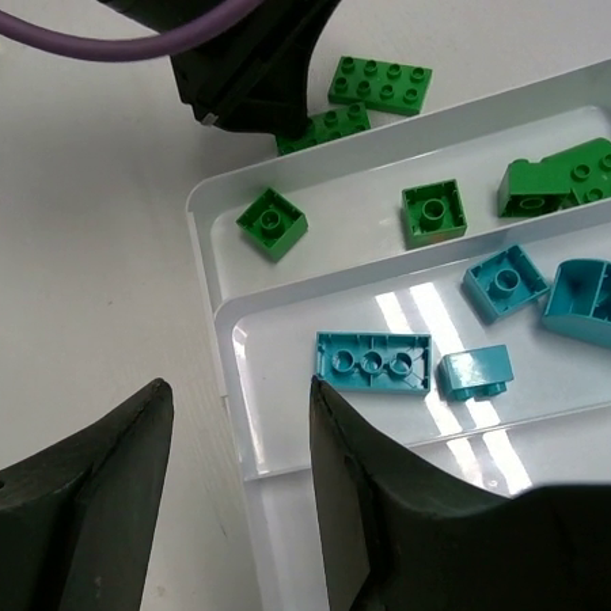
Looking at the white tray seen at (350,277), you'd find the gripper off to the left in this shot.
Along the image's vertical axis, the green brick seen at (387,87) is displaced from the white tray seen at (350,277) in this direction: up.
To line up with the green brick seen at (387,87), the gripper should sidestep right.
